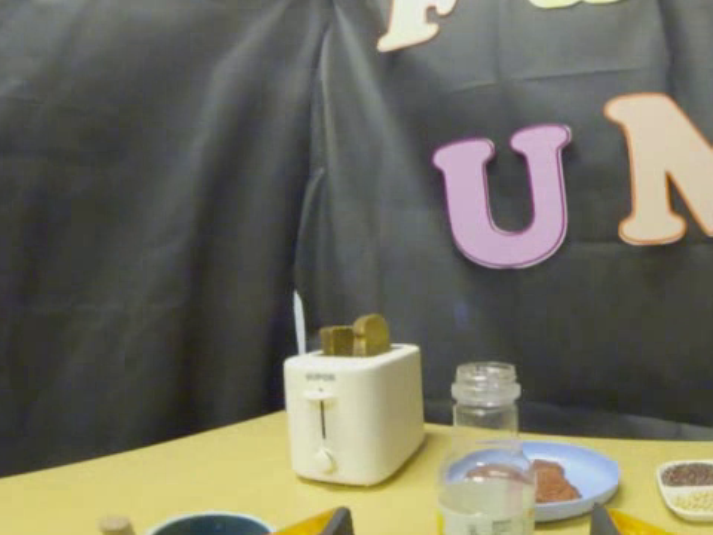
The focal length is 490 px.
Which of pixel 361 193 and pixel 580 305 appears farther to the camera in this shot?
pixel 361 193

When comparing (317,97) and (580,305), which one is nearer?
(580,305)

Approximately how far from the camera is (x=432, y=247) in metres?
1.017

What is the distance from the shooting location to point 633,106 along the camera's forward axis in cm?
74.9

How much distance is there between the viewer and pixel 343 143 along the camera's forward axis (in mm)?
1233

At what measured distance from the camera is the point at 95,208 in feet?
2.785

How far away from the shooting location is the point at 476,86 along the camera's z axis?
0.992 m

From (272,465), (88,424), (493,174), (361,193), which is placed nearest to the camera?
(272,465)

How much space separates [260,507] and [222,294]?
2.108ft

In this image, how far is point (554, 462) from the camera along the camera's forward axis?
1.631 ft

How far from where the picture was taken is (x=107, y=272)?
2.794 ft

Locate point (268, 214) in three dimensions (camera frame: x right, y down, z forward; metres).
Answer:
(-0.217, -0.146, 1.159)

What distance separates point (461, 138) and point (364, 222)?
318 millimetres

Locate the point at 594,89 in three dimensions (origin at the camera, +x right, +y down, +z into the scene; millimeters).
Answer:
(430, -413, 807)

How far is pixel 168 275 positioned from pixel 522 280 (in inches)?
27.53

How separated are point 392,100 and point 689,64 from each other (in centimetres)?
69.4

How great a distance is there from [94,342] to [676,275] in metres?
1.040

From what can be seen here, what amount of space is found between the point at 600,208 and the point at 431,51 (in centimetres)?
64.7

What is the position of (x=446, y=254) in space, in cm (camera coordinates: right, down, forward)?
(18.3, -3.1, 99.1)

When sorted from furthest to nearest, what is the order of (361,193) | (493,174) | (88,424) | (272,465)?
1. (361,193)
2. (493,174)
3. (88,424)
4. (272,465)

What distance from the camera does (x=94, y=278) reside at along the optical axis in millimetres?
829

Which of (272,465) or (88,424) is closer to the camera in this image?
(272,465)

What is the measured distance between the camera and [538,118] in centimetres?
88.1
